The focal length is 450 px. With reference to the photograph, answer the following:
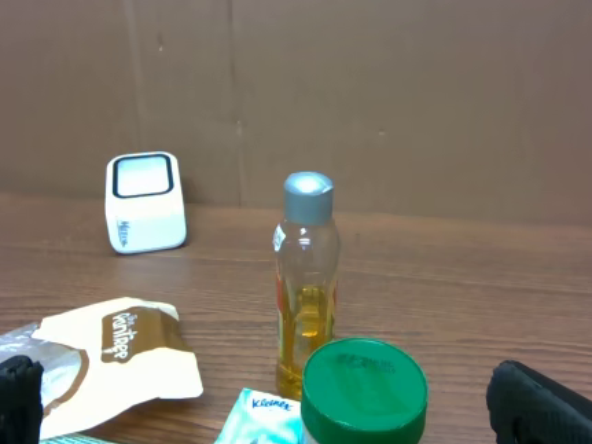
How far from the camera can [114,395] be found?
272mm

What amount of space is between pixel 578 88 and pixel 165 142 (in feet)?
1.733

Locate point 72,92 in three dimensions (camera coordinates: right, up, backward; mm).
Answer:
(-324, 187, -625)

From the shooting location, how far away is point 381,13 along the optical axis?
0.522m

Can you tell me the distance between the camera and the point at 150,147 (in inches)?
25.21

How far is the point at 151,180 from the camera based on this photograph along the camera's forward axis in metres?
0.542

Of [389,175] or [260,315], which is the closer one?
[260,315]

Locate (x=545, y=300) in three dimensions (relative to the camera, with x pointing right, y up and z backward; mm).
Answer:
(243, -76, -443)

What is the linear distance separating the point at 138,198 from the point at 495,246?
430 mm

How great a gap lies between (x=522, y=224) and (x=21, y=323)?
596 millimetres

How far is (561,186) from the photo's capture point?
0.573 metres

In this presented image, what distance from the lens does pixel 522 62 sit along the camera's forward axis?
0.521 meters

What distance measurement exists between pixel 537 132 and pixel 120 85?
0.549 metres

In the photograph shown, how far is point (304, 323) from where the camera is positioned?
30.4 cm

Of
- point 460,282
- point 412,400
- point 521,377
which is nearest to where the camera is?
point 521,377

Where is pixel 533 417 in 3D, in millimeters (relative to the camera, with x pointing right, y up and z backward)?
(43, -36, -83)

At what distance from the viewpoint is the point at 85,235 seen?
1.872 ft

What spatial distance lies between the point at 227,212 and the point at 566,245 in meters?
0.436

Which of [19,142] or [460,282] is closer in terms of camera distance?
[460,282]

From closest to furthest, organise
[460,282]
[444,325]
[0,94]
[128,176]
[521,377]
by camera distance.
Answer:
[521,377] < [444,325] < [460,282] < [128,176] < [0,94]

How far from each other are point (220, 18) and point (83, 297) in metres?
0.370

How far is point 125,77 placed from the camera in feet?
1.976

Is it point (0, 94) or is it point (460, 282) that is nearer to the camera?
point (460, 282)
